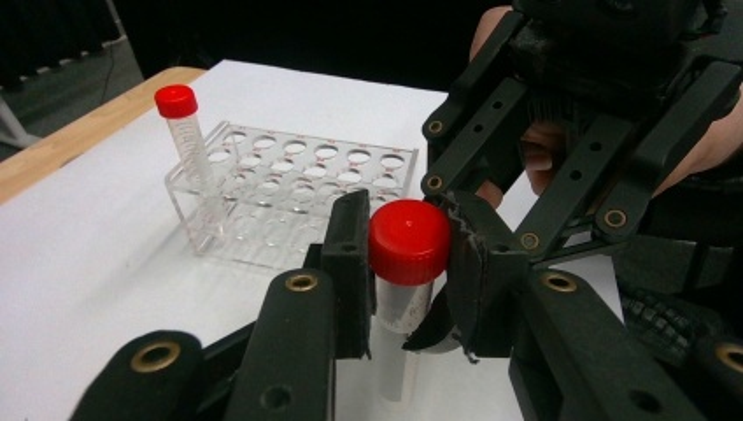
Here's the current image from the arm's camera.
Prompt: Give me the width of the red cap at <174, 97>, please.
1: 1.9 centimetres
2: 0.9 centimetres
Response: 1

Prompt: How far off is the red cap at <174, 97> from whoever took this picture?
1: 30.4 centimetres
2: 20.8 centimetres
3: 44.3 centimetres
4: 14.2 centimetres
Response: 2

